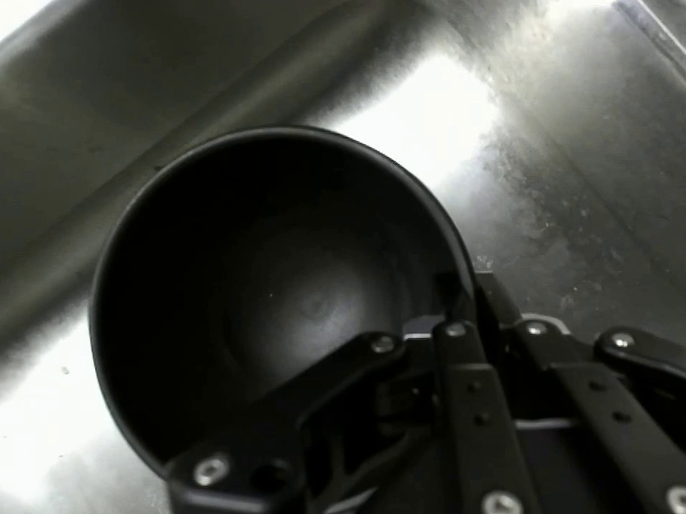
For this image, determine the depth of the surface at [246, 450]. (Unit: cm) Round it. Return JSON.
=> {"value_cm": 9}
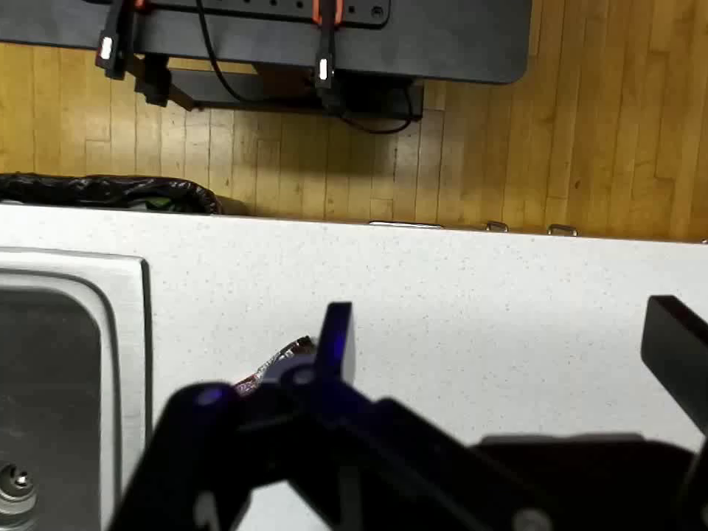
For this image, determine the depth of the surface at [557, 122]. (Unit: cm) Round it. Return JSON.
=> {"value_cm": 139}
